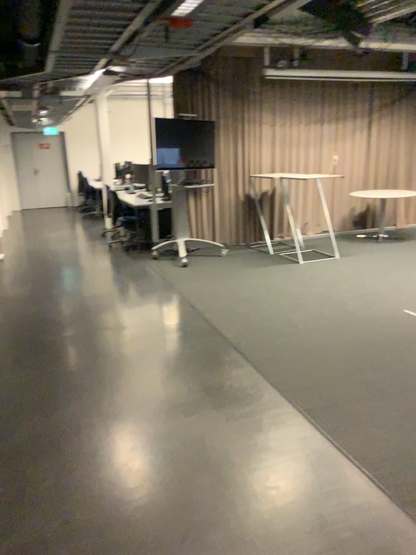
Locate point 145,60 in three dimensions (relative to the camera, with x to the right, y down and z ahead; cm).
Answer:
(-43, -147, 319)

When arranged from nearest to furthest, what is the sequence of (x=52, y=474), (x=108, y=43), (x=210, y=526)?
1. (x=210, y=526)
2. (x=52, y=474)
3. (x=108, y=43)

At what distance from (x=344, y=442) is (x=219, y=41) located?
2.47 metres

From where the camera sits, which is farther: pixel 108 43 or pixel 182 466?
pixel 108 43

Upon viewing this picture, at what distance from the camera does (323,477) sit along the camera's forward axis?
215 cm

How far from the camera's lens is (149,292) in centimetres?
495

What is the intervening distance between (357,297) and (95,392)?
283 cm

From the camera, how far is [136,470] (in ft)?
7.34

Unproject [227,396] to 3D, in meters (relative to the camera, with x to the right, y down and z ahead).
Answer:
(0.13, 0.79, 2.89)

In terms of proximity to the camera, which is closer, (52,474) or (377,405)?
(52,474)

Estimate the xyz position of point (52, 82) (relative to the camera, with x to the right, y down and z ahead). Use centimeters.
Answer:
(-133, -162, 391)

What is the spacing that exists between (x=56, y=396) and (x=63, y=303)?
1880mm

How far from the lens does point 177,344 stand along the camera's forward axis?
12.1 feet

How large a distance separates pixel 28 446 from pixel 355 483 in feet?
5.48

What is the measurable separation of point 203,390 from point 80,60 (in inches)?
90.7

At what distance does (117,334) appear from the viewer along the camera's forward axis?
391cm

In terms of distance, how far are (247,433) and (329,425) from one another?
464 millimetres

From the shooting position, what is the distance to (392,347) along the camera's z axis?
11.4 feet

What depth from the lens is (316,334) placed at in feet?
12.5

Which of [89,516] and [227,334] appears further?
[227,334]

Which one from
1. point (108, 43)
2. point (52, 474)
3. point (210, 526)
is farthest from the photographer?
point (108, 43)

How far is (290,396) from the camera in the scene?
2861mm

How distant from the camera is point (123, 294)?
489cm
